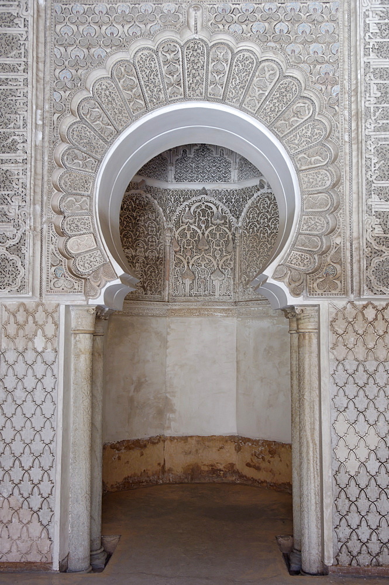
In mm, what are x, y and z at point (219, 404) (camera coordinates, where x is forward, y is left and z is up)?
(6457, -304, -1384)

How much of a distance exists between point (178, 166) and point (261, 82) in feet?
8.66

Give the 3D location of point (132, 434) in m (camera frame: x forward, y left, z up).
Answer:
(6.14, 0.73, -1.67)

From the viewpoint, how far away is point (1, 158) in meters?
4.02

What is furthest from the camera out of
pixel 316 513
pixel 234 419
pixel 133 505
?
pixel 234 419

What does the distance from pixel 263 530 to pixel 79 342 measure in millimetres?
2453

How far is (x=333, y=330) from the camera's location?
3.97 metres

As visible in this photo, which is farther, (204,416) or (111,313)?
(204,416)

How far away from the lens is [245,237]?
6566 millimetres

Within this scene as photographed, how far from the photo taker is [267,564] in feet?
13.2

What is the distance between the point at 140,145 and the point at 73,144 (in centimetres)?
60

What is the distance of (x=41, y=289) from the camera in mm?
3977

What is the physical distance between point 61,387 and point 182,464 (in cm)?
294

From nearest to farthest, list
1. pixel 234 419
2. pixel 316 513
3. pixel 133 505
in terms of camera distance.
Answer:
pixel 316 513 < pixel 133 505 < pixel 234 419

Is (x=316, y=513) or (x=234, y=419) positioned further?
(x=234, y=419)

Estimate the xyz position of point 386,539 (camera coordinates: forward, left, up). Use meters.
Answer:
(3.80, -1.40, -1.80)

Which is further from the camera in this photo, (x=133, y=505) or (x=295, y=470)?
(x=133, y=505)

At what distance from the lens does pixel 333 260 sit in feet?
13.0

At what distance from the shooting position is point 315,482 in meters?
3.88

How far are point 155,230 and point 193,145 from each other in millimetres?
1175

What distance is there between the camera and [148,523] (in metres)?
4.92

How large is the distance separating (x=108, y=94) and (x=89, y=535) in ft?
11.1

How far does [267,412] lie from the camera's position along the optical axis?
611 centimetres
